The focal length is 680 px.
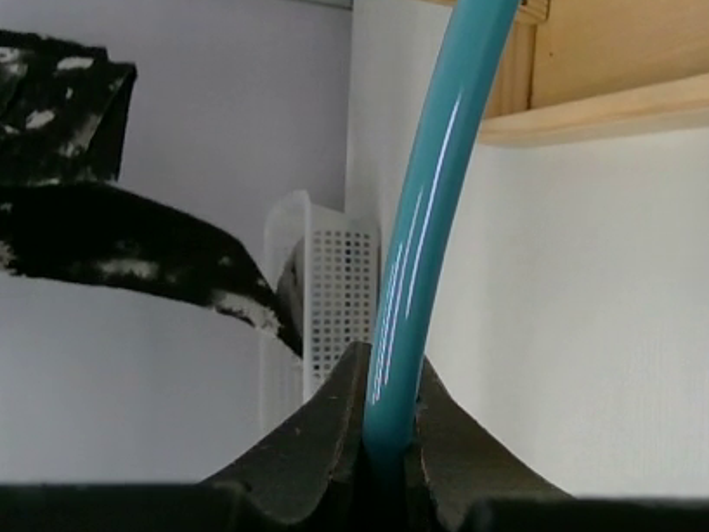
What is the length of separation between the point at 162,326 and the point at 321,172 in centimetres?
33.5

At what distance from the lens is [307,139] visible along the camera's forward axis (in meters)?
1.070

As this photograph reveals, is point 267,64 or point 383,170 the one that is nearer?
point 383,170

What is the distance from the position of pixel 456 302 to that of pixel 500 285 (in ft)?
0.266

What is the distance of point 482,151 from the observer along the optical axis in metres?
0.611

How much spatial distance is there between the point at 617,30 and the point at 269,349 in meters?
0.709

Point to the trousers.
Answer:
(21, 168)

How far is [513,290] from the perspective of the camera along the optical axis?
1.826ft

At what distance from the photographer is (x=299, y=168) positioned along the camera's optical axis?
3.502ft

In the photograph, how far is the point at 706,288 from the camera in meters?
0.365

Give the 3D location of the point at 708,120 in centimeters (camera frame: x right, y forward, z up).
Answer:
(18.8, 34.7, 7.8)

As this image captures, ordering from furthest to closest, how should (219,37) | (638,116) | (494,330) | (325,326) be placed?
1. (219,37)
2. (325,326)
3. (494,330)
4. (638,116)

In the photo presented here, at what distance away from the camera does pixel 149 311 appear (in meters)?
1.008

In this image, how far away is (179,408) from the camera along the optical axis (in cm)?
102.9

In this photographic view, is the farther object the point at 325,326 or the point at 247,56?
the point at 247,56

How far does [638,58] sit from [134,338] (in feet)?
2.641

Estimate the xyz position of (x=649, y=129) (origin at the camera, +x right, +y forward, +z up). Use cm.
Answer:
(17.7, 39.5, 8.2)

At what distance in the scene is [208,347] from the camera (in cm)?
103.9
